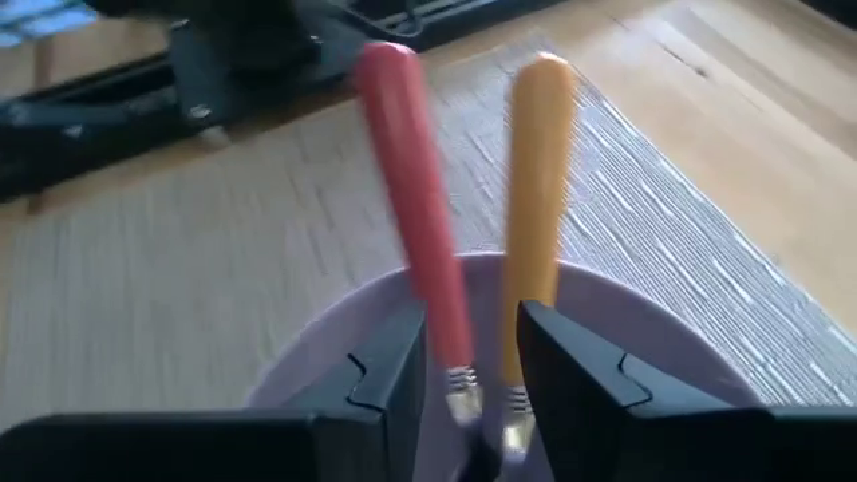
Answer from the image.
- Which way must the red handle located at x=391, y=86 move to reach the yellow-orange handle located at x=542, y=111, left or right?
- Right.
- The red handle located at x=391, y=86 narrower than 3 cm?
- Yes.
